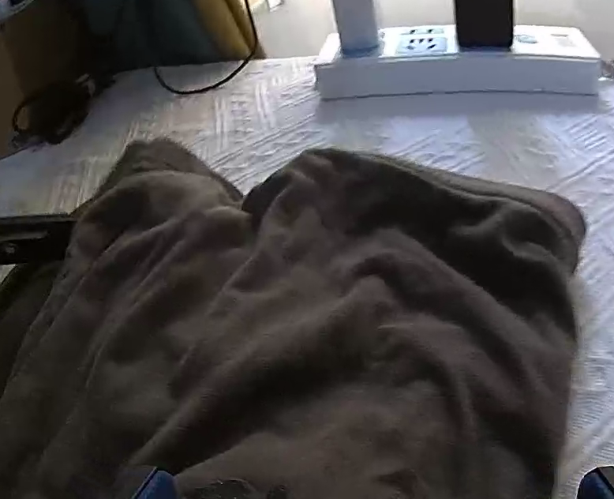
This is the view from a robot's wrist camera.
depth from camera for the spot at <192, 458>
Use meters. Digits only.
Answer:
0.124
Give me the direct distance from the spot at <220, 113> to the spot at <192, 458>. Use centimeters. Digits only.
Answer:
27.2
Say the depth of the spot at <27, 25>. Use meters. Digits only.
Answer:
0.367
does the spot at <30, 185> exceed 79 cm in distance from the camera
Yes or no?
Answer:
No
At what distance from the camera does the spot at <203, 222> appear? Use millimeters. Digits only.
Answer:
180
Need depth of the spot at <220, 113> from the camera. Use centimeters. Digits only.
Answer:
34.4
